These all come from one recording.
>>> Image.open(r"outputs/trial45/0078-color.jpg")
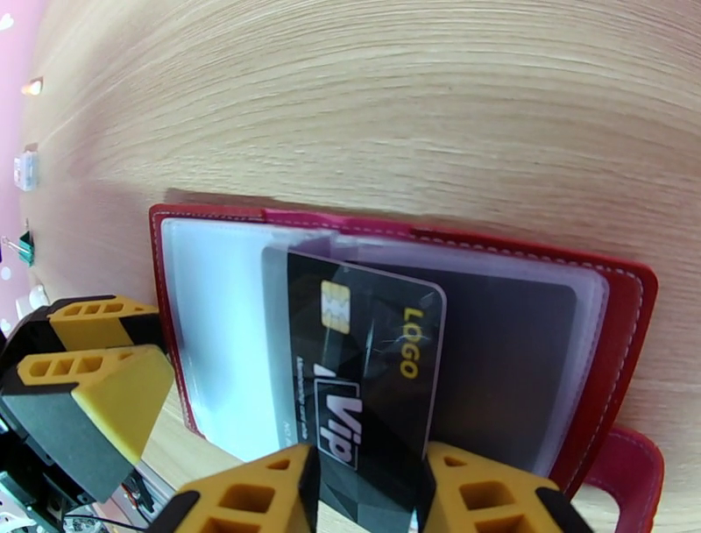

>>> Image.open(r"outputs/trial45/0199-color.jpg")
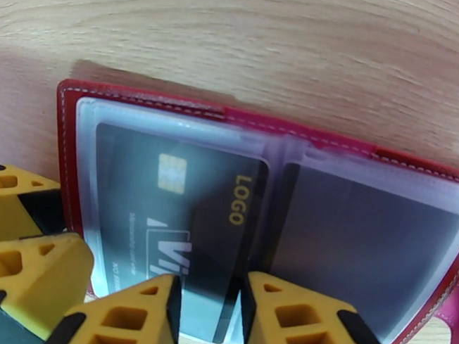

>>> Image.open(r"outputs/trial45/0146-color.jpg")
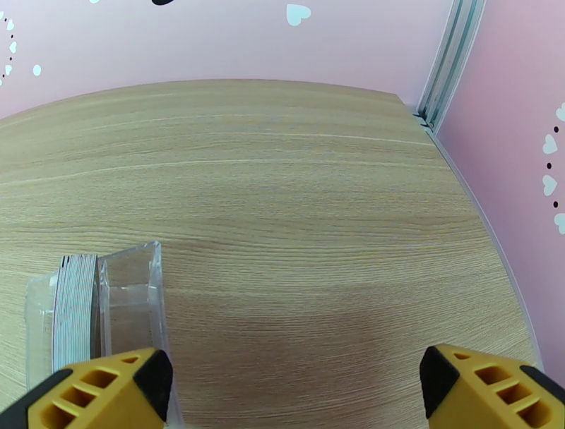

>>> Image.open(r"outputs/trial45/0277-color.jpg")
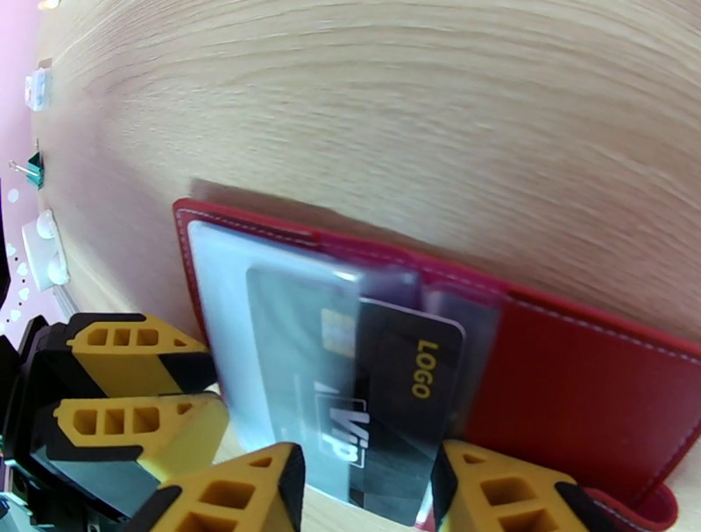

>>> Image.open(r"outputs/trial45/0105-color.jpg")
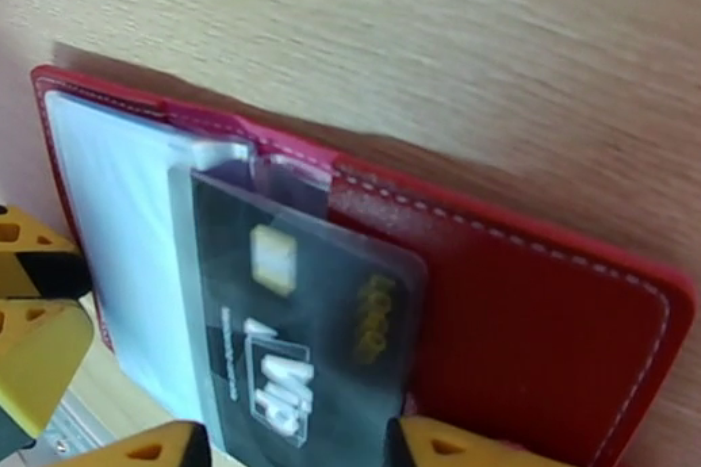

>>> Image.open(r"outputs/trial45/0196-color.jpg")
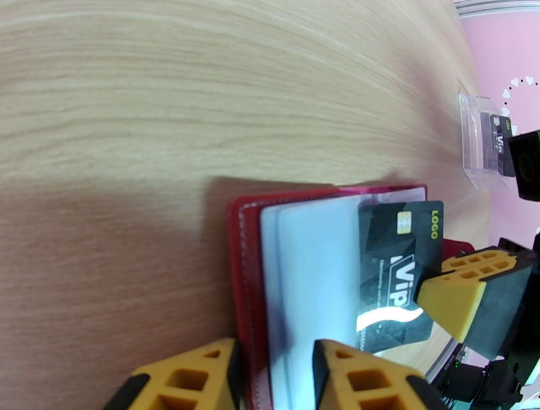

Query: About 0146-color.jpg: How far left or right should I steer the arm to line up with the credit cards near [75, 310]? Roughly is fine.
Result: 0.10 meters to the left to line up with the credit cards near [75, 310].
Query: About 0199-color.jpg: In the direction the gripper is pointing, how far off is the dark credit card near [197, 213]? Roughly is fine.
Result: About 0.01 meters along the axis.
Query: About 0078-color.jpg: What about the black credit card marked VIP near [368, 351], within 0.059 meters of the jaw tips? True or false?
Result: True.
